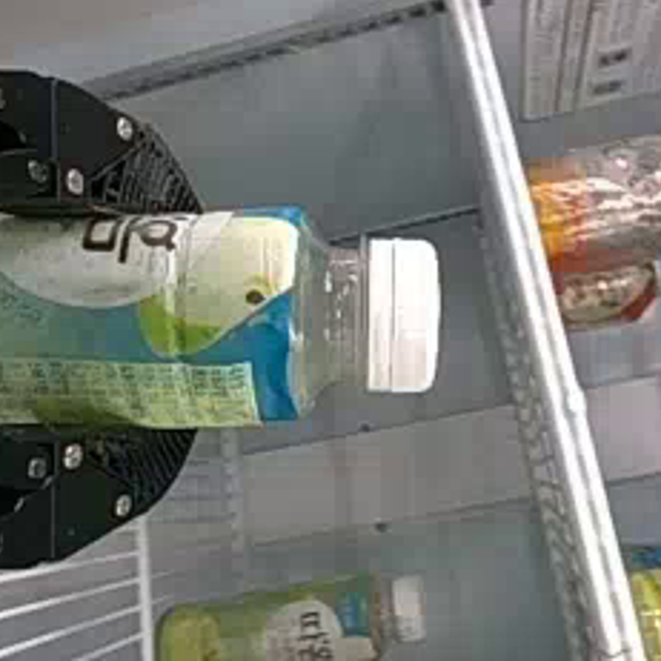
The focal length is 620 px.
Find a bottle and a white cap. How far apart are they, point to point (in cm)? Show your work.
Bottle: at (150, 321), depth: about 14.1 cm
White cap: at (402, 258), depth: about 16.0 cm
Difference in the image plane: about 6.0 cm
Depth difference = 16.0 - 14.1 = 1.9 cm
Total distance = sqrt(difference in the image plane^2 + depth difference^2) = sqrt(6.0^2 + 1.9^2) = 6.3 cm
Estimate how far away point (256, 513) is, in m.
0.587
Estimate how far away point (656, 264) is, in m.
0.445
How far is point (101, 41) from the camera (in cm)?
33.5
